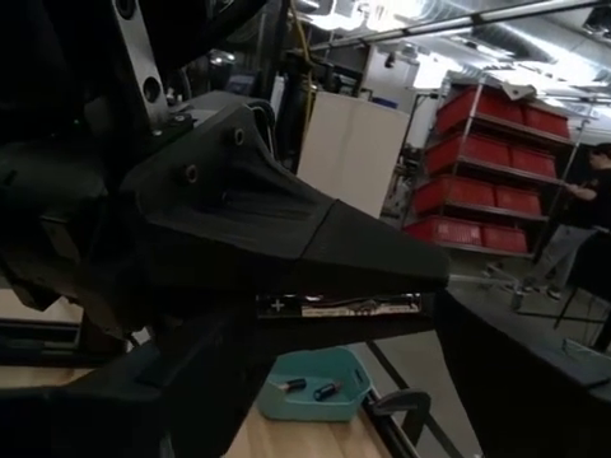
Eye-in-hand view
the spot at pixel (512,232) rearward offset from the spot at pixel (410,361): 1.16 m
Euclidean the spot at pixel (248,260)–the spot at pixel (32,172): 0.08 m
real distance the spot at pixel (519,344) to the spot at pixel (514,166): 3.74 m
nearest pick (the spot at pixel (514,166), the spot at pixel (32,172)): the spot at pixel (32,172)
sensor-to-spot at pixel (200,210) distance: 0.11 m
